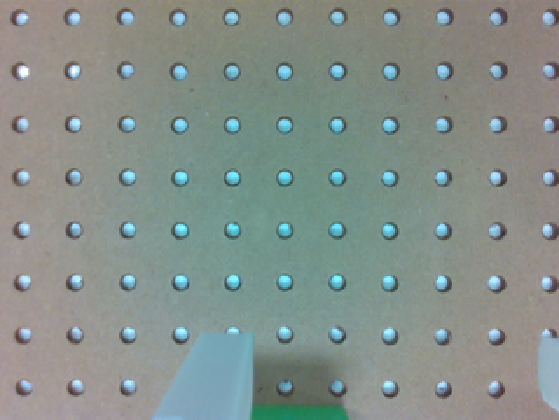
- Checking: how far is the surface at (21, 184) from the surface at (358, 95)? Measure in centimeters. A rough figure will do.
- approx. 16 cm
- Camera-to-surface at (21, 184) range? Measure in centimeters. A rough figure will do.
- approx. 25 cm
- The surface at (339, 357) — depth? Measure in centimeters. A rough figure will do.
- approx. 25 cm
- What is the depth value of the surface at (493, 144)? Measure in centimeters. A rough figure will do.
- approx. 24 cm
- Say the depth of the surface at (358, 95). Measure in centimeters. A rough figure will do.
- approx. 24 cm
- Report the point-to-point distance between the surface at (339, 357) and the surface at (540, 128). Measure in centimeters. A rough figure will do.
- approx. 14 cm
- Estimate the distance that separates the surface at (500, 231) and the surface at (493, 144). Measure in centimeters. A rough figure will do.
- approx. 4 cm
